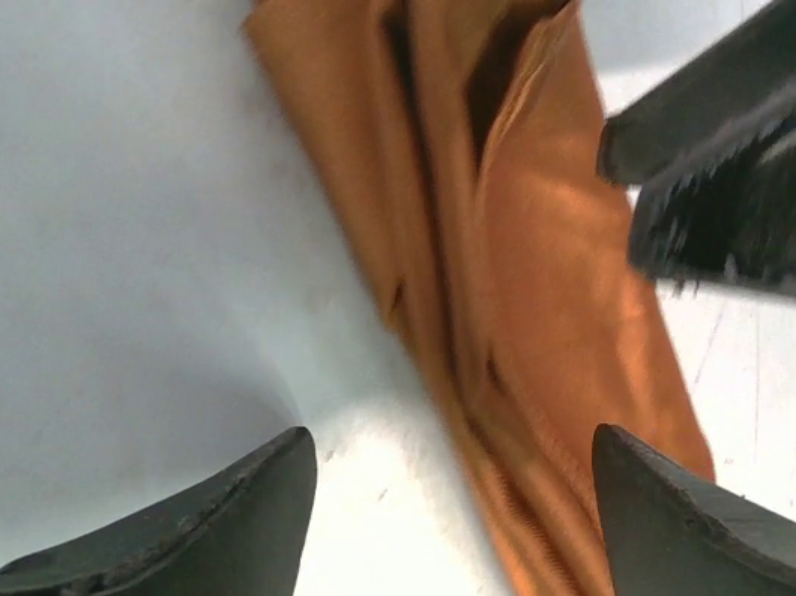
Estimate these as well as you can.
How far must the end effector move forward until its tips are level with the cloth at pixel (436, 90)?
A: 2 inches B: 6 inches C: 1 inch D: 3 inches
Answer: A
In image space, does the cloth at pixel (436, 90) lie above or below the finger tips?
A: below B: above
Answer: B
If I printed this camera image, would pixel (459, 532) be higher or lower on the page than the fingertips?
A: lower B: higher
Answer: A
